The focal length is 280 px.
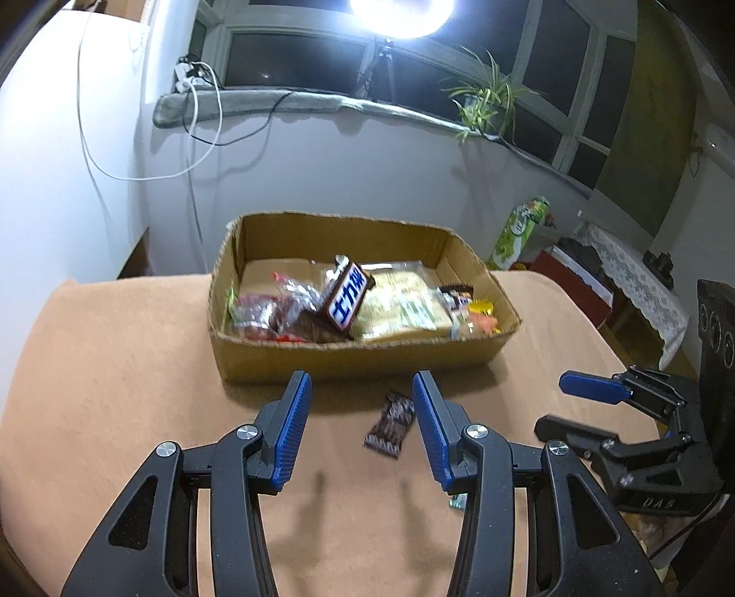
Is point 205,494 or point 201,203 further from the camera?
point 201,203

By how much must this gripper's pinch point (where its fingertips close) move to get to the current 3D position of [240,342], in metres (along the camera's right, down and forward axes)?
(-0.071, -0.012, 0.025)

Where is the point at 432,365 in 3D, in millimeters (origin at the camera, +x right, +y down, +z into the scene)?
(58, 51, 225)

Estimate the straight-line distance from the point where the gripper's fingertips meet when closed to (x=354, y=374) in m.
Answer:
0.081

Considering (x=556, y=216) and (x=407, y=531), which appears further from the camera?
(x=556, y=216)

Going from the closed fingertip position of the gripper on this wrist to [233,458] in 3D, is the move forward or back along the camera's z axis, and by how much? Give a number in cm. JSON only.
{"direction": "back", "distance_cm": 6.7}

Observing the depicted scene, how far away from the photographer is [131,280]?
0.244 metres

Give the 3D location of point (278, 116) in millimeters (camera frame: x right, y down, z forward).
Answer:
(-182, -410, 496)

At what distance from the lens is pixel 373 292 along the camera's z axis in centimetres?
24.4

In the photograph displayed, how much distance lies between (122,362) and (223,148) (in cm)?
52.7

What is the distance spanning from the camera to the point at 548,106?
1.223 meters

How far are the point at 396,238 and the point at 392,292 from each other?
10.4cm

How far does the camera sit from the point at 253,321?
197 mm

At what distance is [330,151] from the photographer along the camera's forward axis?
0.587 metres

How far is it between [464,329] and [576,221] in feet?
3.949

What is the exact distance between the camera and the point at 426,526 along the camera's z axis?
0.143m

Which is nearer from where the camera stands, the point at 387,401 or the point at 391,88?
the point at 387,401

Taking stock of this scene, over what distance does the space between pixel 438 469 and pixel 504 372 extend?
230mm

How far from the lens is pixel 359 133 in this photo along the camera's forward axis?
1.878 feet

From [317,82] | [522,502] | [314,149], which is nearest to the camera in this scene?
[522,502]

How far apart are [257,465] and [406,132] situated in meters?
0.718

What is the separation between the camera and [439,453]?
0.075m

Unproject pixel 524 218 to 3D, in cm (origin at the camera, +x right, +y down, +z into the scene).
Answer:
(54.4, -28.7, 80.2)

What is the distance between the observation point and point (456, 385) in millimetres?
242

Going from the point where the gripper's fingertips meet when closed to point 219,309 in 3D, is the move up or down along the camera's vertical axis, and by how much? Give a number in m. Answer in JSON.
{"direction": "up", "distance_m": 0.031}

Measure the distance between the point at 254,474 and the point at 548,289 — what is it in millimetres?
516

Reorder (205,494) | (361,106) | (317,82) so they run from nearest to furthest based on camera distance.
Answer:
(205,494)
(361,106)
(317,82)
